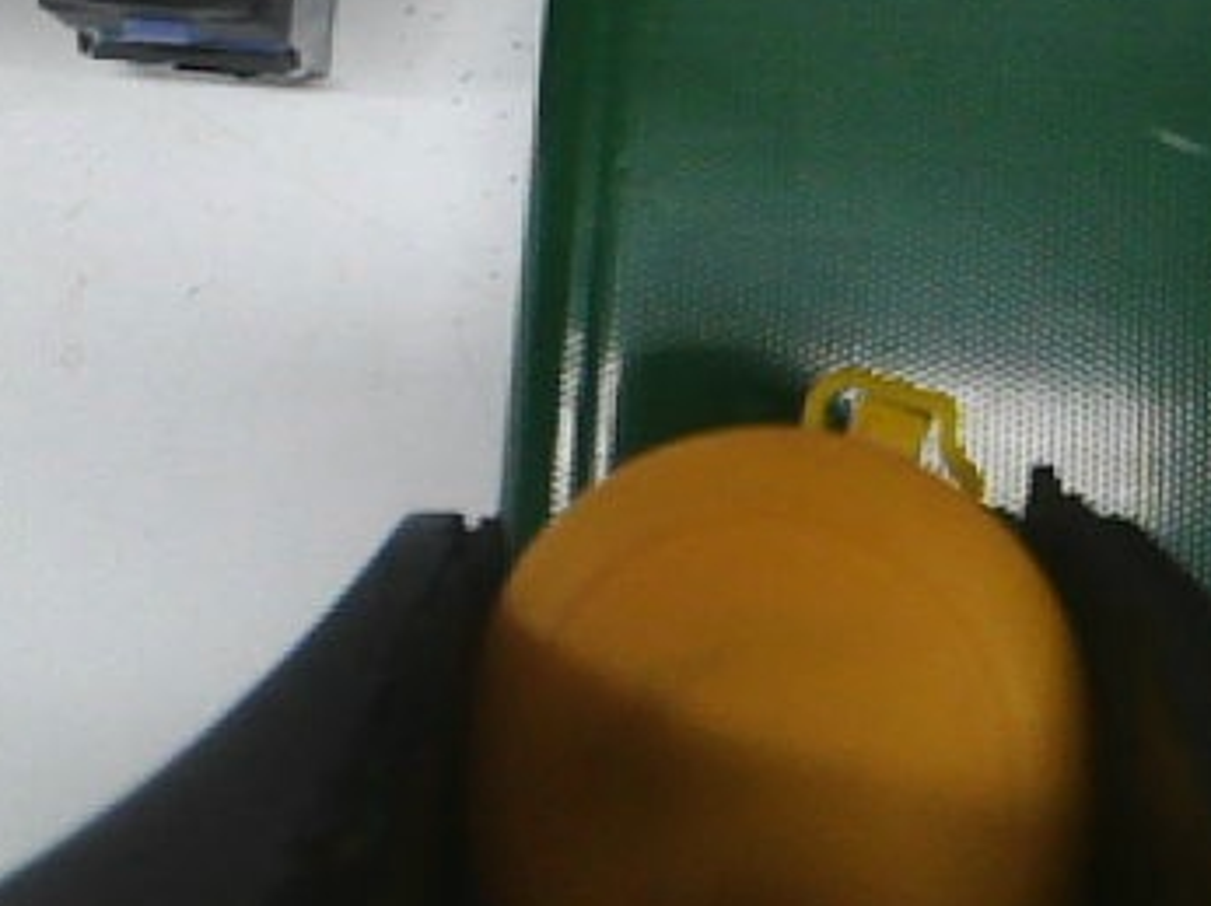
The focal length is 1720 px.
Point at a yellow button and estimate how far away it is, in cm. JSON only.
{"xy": [778, 729], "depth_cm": 10.2}
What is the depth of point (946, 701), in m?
0.102
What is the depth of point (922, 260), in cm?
18.0
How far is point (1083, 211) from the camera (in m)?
0.181
